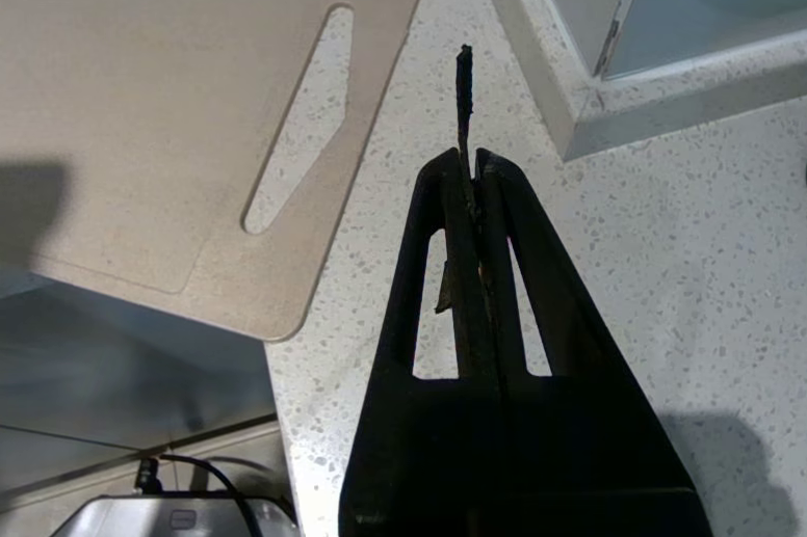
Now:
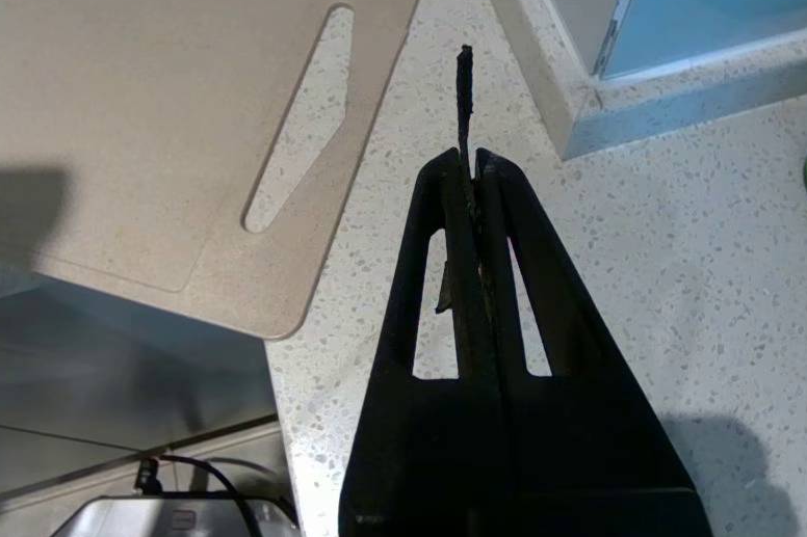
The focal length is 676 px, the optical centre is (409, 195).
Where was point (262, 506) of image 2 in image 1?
[262, 505]
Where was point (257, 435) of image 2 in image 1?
[257, 434]
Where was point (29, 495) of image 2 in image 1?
[29, 495]
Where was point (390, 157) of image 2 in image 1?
[390, 158]
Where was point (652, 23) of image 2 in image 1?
[654, 23]
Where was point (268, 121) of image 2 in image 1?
[268, 121]
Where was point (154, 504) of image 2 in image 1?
[154, 503]
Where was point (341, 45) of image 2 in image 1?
[341, 45]
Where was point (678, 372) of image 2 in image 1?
[680, 374]
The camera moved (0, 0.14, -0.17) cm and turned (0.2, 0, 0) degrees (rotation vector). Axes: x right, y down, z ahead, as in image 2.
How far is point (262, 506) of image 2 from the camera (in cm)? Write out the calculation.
Same point in image 1: (262, 505)
Lens distortion: small
With the camera's turn undone = (262, 505) rotated by (-0.2, 0, 0) degrees = (262, 508)
Parallax in y = 508 − 506 = 2 px, too small to triangulate
Estimated depth ≈ 86.2 cm
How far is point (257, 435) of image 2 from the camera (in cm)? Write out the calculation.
Same point in image 1: (257, 434)
Lens distortion: small
With the camera's turn undone = (257, 434) rotated by (-0.2, 0, 0) degrees = (257, 437)
Parallax in y = 437 − 435 = 2 px, too small to triangulate
Estimated depth ≈ 105.9 cm
